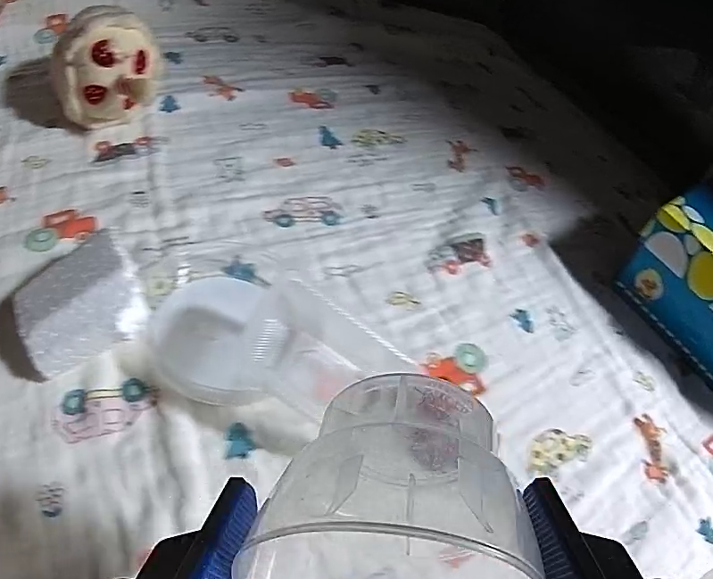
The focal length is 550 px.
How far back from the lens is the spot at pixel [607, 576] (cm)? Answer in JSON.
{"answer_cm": 7.2}
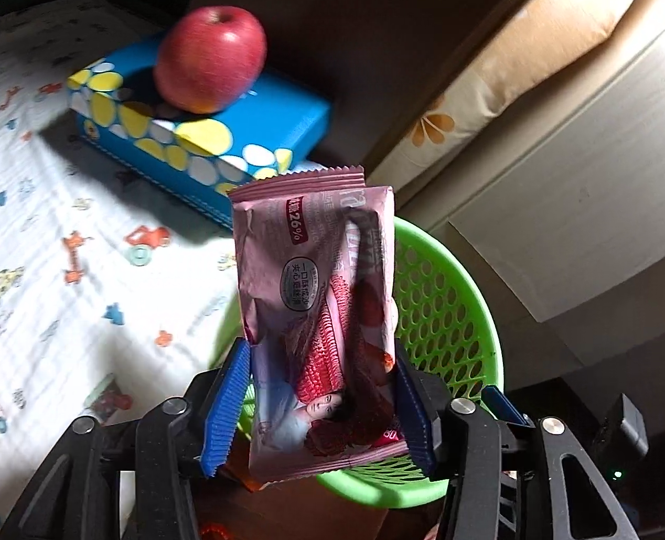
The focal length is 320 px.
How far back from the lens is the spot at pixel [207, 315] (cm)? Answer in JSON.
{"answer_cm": 23.4}
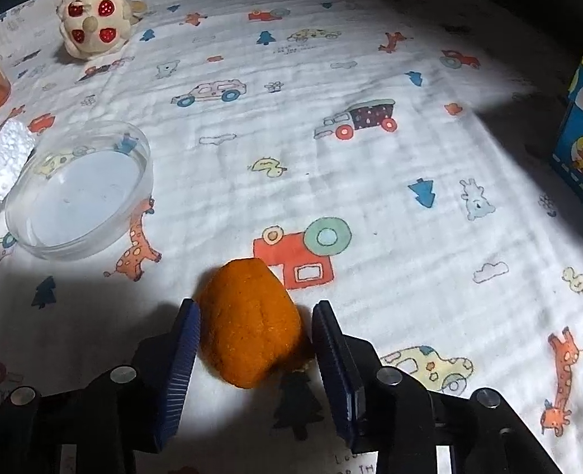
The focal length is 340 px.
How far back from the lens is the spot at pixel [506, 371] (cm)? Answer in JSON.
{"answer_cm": 11.4}
